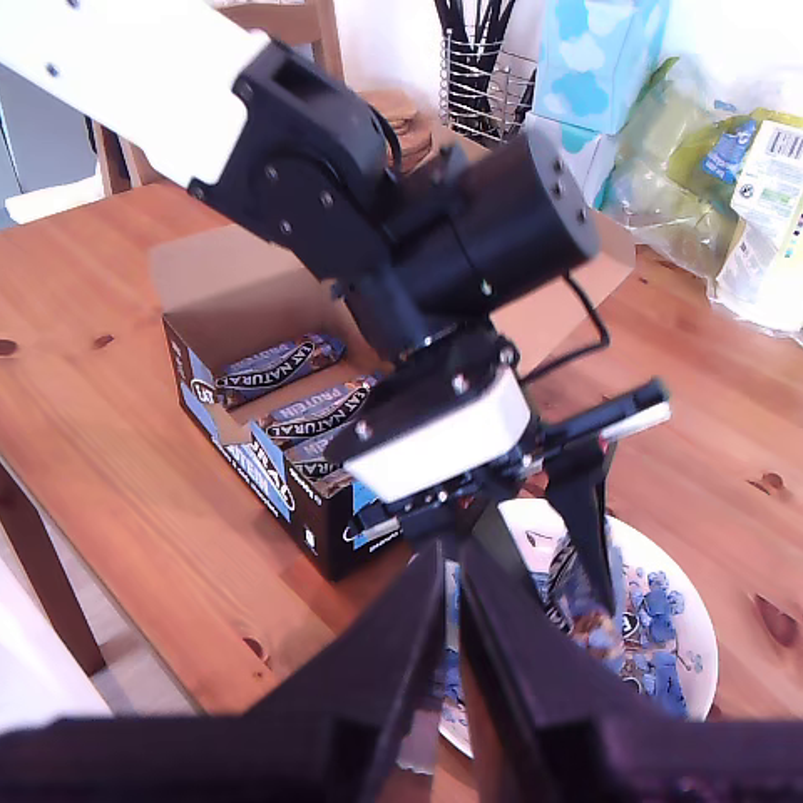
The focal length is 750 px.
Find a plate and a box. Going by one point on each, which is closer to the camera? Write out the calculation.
Plate: at (537, 527), depth: about 52.6 cm
Box: at (601, 46), depth: about 75.0 cm
Depths: 52.6 < 75.0
Closer: plate
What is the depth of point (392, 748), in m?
0.08
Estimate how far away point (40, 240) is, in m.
0.81
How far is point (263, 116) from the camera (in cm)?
28.1
